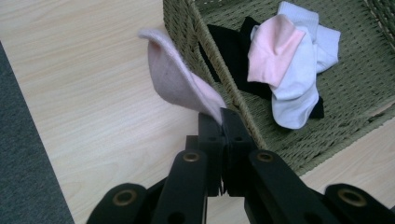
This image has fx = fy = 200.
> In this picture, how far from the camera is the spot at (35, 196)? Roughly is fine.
35 inches
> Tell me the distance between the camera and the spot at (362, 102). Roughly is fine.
13 inches
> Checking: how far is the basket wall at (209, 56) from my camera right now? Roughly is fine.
8 inches
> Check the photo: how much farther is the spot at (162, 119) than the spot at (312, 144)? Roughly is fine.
2 inches
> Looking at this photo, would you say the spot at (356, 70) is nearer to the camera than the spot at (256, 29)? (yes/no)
No
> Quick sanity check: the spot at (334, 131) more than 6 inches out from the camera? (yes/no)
Yes
